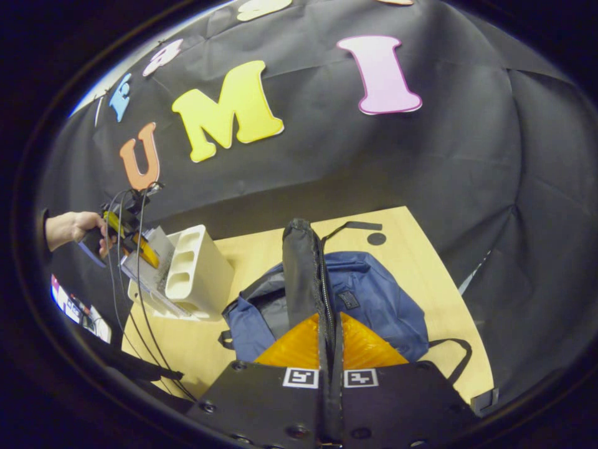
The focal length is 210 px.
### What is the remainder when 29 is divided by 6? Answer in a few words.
The remainder is 5

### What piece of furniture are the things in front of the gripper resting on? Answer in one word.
Table

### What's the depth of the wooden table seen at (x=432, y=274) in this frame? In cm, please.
It's about 41.5 cm away.

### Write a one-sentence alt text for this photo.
A gripper with orange fingers reaches toward a blue backpack on a light wooden table, with colourful letters on a black backdrop behind it.

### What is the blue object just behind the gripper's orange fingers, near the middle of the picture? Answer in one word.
Backpack

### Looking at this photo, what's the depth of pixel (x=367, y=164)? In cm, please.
I'd say 56.5 cm.

